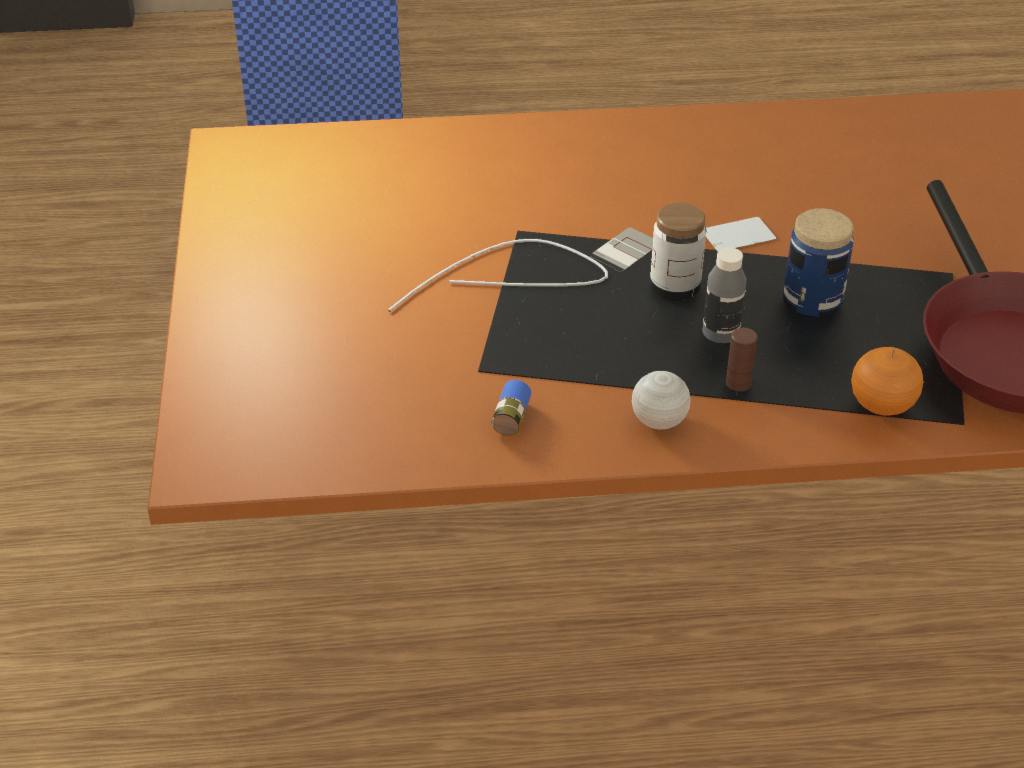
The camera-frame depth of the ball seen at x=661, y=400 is 1.75 m.
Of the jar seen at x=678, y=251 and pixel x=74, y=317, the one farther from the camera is pixel x=74, y=317.
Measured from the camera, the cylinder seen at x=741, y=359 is 1.81 m away.
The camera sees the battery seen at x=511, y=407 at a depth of 1.78 m.
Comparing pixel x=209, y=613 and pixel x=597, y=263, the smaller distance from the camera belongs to pixel x=597, y=263.
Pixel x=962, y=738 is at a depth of 2.52 m.
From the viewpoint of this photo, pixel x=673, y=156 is 2.23 m away.
